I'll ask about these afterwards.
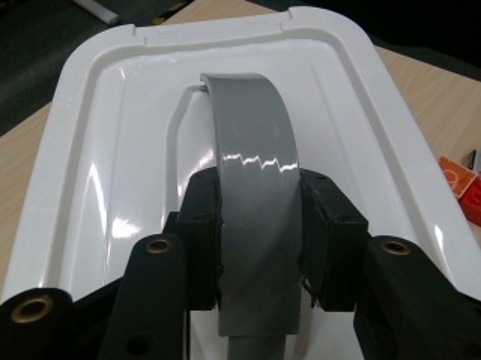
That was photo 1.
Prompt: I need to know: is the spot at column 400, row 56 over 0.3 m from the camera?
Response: Yes

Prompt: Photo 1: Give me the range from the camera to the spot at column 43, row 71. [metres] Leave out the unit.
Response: 1.47

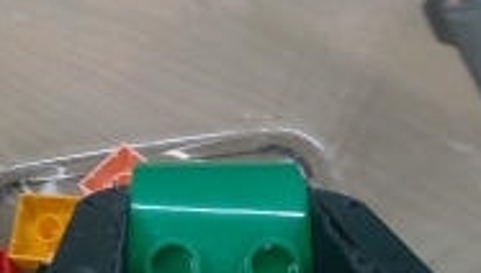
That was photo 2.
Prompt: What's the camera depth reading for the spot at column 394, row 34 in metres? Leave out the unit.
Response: 0.24

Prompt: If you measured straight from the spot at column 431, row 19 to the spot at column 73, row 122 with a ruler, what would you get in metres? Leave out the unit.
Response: 0.17

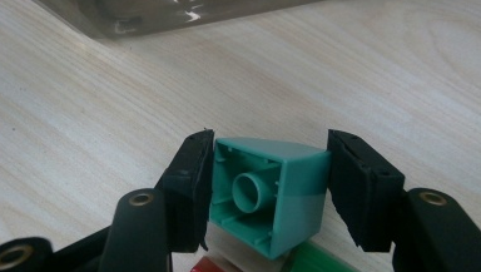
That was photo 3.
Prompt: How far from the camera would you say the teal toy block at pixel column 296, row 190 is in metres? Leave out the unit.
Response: 0.08

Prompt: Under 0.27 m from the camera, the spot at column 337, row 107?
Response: Yes

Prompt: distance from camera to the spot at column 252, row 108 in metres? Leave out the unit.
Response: 0.13

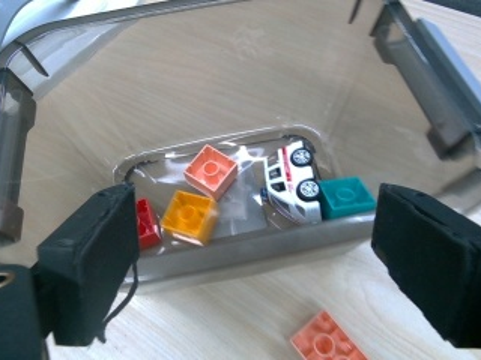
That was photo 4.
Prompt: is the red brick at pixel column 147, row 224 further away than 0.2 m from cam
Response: Yes

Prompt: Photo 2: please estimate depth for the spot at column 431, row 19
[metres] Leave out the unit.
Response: 0.23

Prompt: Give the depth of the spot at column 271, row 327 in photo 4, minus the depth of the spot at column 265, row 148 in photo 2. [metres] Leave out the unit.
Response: -0.08

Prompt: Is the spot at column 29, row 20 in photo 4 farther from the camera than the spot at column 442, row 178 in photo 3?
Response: Yes

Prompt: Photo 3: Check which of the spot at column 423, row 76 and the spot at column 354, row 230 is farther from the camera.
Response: spot at column 423, row 76

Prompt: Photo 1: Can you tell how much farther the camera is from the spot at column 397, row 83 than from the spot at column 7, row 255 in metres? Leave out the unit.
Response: 0.09

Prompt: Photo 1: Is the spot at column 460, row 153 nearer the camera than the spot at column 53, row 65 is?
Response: Yes

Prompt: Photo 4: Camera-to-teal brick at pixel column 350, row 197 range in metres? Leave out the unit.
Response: 0.24

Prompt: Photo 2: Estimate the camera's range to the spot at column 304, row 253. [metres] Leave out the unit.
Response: 0.09

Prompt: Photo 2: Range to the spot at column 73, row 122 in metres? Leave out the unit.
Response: 0.29

